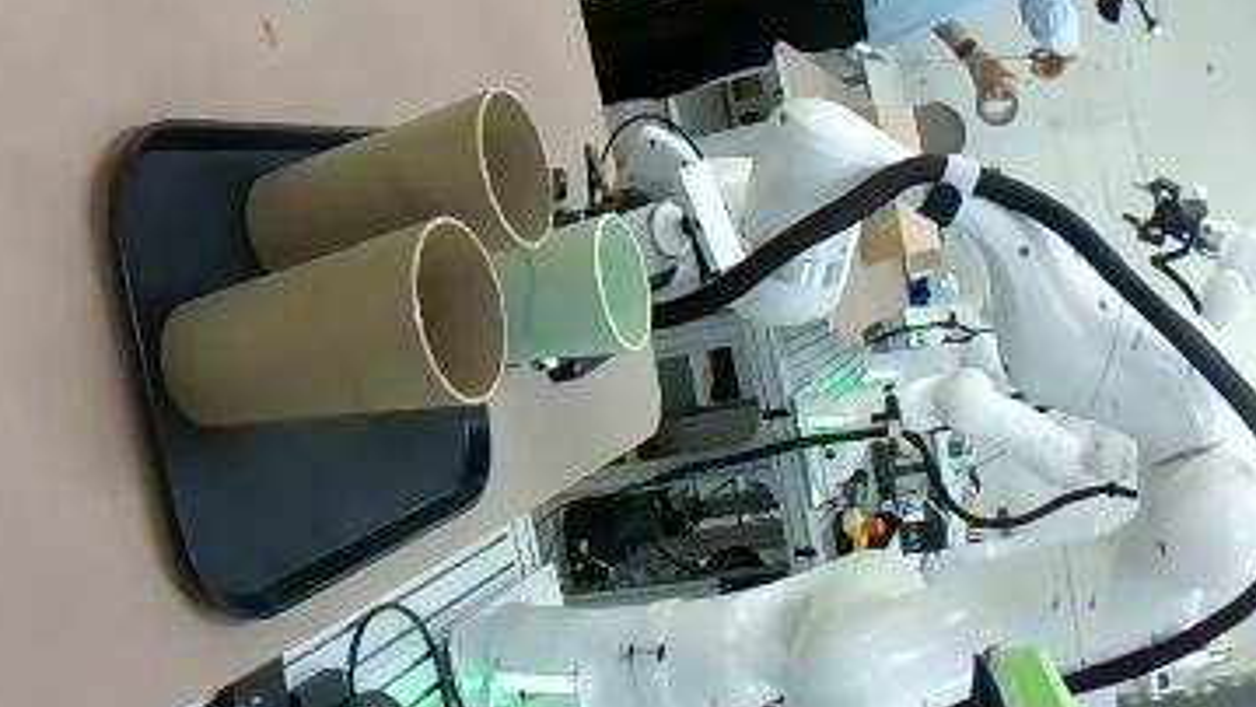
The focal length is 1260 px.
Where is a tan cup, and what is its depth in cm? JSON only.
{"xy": [383, 323], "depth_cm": 54.9}
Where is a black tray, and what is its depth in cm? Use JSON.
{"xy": [281, 512], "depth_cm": 68.0}
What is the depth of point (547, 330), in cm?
77.7
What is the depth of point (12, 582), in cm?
50.5
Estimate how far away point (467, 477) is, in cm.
87.7
